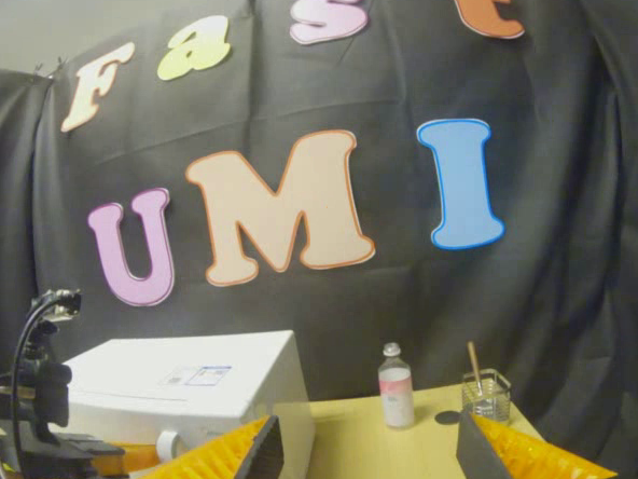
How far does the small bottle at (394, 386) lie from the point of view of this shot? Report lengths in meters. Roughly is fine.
0.57 meters
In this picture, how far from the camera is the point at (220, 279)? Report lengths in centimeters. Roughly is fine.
76 centimeters
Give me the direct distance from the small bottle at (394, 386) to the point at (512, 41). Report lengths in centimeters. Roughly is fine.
96 centimeters
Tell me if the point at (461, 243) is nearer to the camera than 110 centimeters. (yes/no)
yes
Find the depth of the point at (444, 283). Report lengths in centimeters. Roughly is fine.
70 centimeters
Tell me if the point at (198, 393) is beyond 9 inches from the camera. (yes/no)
yes
